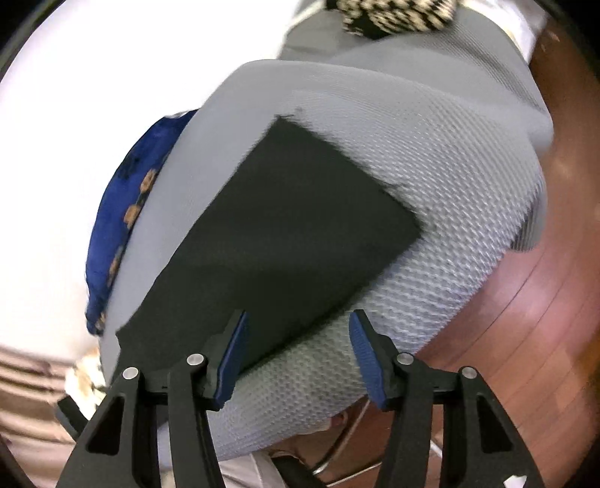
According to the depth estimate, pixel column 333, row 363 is 5.0 inches from the camera.
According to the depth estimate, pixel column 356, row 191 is 5.9 inches from the camera.
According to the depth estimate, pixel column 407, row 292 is 4.5 inches from the camera.
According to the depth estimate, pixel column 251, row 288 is 7.0 inches from the camera.
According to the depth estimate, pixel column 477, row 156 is 4.2 inches from the camera.
